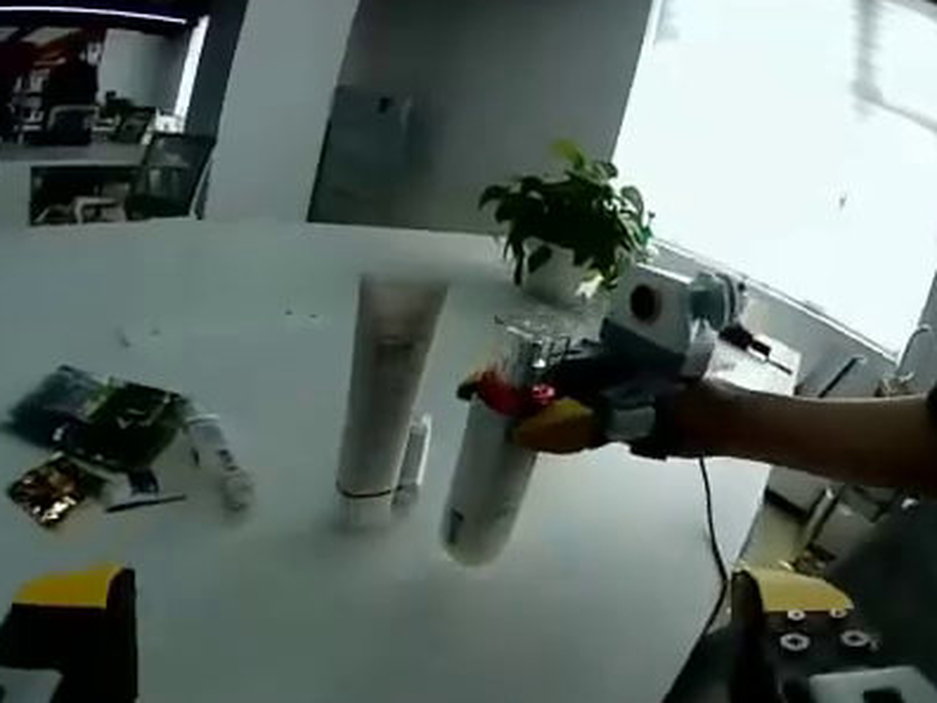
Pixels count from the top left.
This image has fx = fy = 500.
the white tube at (x=493, y=469) width (real)	1.7 inches
Euclidean distance the white tube at (x=493, y=469) to the potted plant at (x=578, y=228)	33.6 inches
depth order the white tube at (x=493, y=469) vs the potted plant - farther	the potted plant
